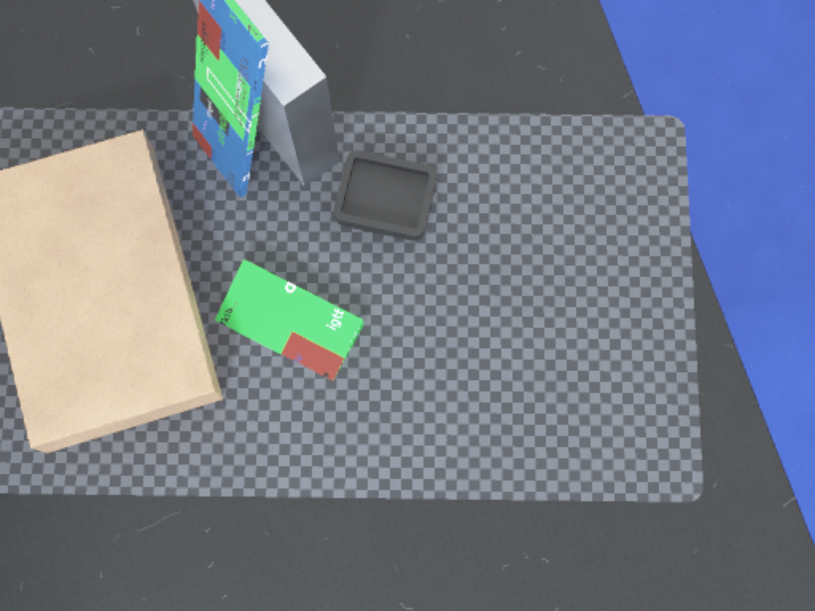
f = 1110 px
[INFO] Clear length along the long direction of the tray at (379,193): 7.0 cm
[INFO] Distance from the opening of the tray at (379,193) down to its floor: 0.9 cm
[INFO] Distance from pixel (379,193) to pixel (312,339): 14.8 cm
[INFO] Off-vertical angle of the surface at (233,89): 14°
